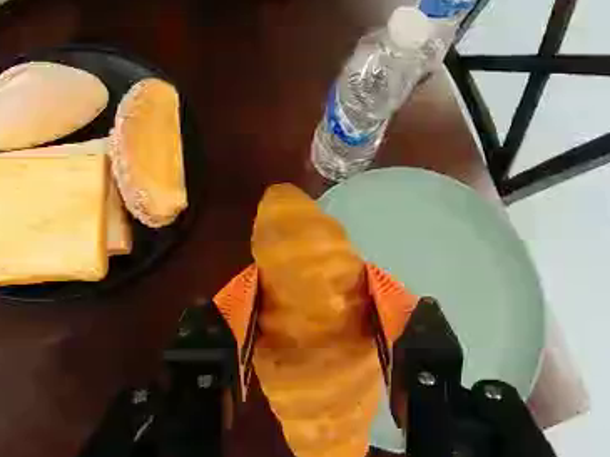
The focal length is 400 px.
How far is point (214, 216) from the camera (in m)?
0.389
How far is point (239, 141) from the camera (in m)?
0.416
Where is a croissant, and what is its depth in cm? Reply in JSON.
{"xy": [315, 340], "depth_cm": 16.7}
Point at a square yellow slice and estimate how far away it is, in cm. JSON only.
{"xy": [32, 221], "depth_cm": 32.8}
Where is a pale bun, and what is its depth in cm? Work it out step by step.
Position in the image: (42, 106)
Opposite edges: (33, 62), (47, 143)
Size in pixels = √((47 - 33)² + (143 - 62)²) = 82 px
Real size ≈ 7.2 cm
Distance from the camera = focal length × real size / size in pixels = 400 × 7.2 / 82 = 35.1 cm
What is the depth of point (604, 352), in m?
1.115
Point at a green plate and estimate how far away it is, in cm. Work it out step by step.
Position in the image: (465, 272)
Opposite edges: (380, 170), (539, 366)
Size in pixels = √((539 - 380)² + (366 - 170)²) = 252 px
Real size ≈ 23.4 cm
Distance from the camera = focal length × real size / size in pixels = 400 × 23.4 / 252 = 37.1 cm
